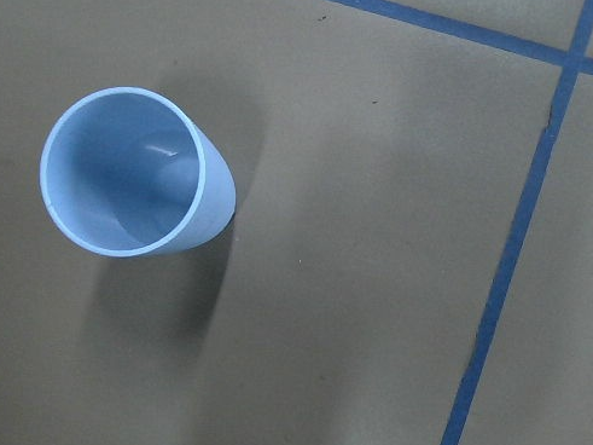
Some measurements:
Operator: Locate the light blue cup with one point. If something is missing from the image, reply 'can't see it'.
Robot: column 137, row 174
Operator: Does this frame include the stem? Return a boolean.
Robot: False
